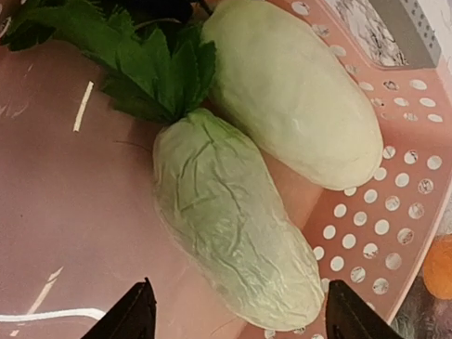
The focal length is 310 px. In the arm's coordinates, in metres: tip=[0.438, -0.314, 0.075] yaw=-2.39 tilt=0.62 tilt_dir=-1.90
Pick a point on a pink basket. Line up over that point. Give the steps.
Pink basket: at (48, 228)
Going straight down, the gripper lands at: (210, 269)
Gap right in the picture ≈ -0.058 m
Gap up in the picture ≈ 0.010 m
Picture right, in the arm's axes = (cos(yaw), sin(yaw)) = (cos(-2.39), sin(-2.39)) = (-0.731, -0.683)
Picture up, in the arm's axes = (-sin(yaw), cos(yaw)) = (0.683, -0.731)
Move = gap right × picture right + gap up × picture up = -0.058 × (-0.731, -0.683) + 0.010 × (0.683, -0.731) = (0.049, 0.032) m
Target = tip + move = (0.438, -0.314) + (0.049, 0.032) = (0.487, -0.282) m
Distance to move = √(0.049² + 0.032²) = 0.059 m
Lined up before moving (within 0.02 m)? 0.059 ≥ 0.02, so no
